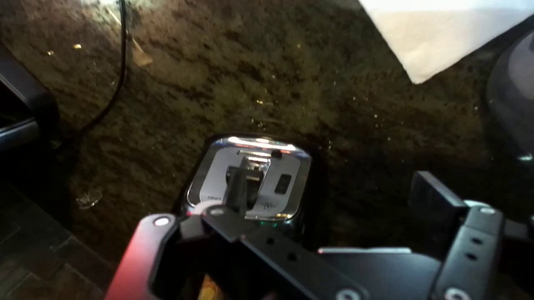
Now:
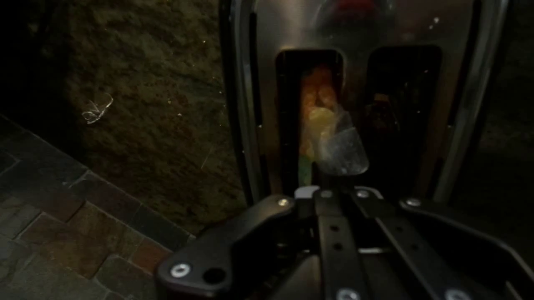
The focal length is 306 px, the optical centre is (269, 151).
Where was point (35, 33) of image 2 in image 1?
[56, 147]
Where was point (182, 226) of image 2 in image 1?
hidden
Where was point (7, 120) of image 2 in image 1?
[16, 192]
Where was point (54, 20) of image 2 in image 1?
[71, 141]
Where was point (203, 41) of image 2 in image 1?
[173, 175]
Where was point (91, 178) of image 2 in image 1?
[73, 243]
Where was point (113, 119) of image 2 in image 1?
[99, 206]
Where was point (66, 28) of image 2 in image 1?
[78, 148]
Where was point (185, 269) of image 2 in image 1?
on the gripper
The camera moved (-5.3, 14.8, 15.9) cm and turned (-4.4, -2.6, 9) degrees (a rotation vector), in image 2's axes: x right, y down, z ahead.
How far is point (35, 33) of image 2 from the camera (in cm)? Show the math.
In image 1: (56, 147)
Lens distortion: small
Without the rotation = (56, 147) rotated by (4.4, 2.6, -9) degrees = (76, 155)
Disparity in y = 155 - 33 = 122 px
Pixels from centre = 155 - 151 = 4 px
Depth = (focal length × move down - pixels from centre × move ahead) / disparity = (306 × 14.8 - 4 × 15.9) / 122 = (4528.8 - 63.6) / 122 = 4465.2 / 122 = 36.6 cm
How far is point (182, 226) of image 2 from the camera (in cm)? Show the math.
In image 1: hidden, so can't triangulate
Estimated depth ≈ 53.3 cm
